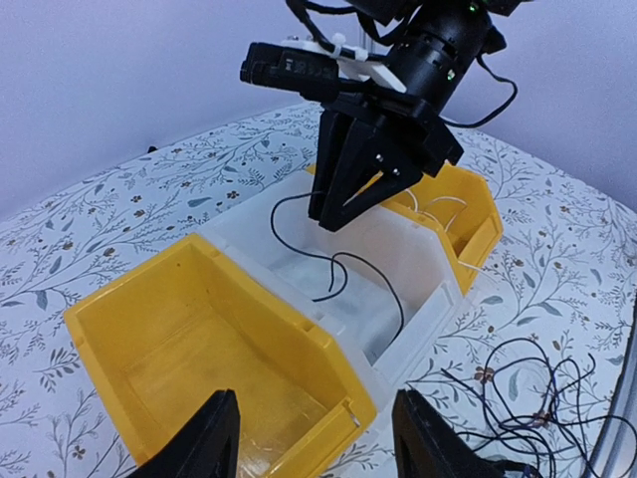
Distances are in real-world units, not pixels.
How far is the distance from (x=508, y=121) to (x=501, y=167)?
18.4 cm

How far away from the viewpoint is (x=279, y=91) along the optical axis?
0.69m

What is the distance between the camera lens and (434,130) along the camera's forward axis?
7.48 inches

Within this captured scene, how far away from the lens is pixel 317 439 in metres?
0.17

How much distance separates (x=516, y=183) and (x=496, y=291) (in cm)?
24.6

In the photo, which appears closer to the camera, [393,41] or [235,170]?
[393,41]

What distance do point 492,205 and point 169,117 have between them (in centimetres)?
54.5

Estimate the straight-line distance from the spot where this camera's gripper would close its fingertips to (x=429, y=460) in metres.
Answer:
0.04

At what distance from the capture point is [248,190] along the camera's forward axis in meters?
0.43

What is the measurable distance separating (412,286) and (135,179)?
0.42 meters

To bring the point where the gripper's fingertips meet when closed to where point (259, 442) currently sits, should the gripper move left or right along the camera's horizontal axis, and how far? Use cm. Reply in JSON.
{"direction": "left", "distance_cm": 3.8}

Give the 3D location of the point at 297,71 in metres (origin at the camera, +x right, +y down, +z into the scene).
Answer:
(-0.010, -0.086, 0.164)

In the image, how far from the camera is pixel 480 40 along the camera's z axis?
0.654 ft

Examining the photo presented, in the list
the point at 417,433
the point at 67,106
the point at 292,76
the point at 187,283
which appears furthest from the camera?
the point at 67,106

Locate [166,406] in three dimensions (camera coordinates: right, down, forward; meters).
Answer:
(-0.110, 0.127, 0.212)

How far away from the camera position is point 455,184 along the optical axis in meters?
0.33

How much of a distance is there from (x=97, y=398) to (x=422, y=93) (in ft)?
1.09

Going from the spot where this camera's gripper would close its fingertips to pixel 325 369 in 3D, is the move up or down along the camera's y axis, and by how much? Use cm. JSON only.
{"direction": "down", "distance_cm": 2.5}

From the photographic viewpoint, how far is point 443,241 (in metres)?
0.25

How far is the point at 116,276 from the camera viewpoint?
0.32 m

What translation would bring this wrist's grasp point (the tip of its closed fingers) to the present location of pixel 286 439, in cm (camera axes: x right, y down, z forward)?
(-2.0, 8.6, 10.6)

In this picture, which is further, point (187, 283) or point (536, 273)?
point (536, 273)

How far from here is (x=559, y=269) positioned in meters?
0.32

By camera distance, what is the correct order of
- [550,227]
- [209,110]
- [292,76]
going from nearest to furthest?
[292,76]
[550,227]
[209,110]

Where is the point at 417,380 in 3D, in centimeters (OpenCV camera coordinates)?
(7.8, 11.1, 23.5)

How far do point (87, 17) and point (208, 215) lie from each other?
0.39 m

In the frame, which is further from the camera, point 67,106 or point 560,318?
point 67,106
